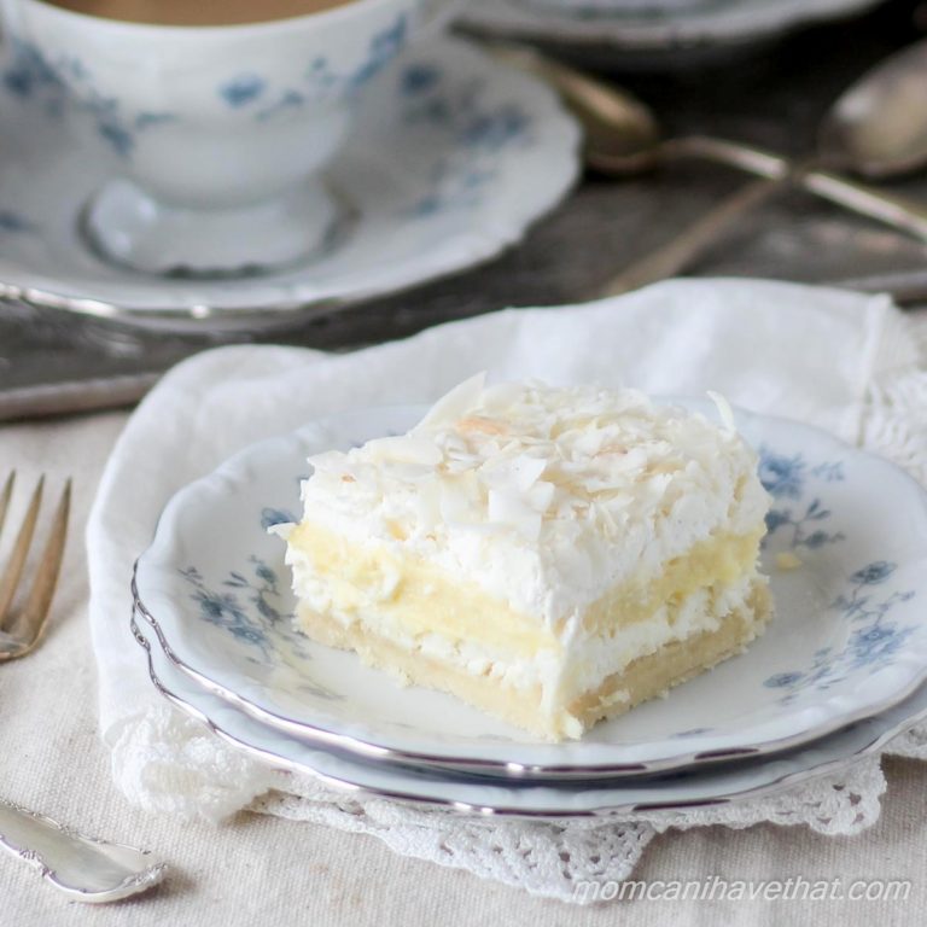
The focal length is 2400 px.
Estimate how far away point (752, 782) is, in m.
0.410
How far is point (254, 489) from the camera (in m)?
0.499
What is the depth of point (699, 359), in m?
0.571
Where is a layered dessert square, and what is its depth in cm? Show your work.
Location: (537, 551)
Endpoints: (287, 558), (758, 547)
Apparent span = √((758 - 287)² + (558 - 547)²) = 471 px
Real span ≈ 8.8 cm
Distance = focal length · real span / apparent span = 2400 · 8.8 / 471 = 44.8 cm
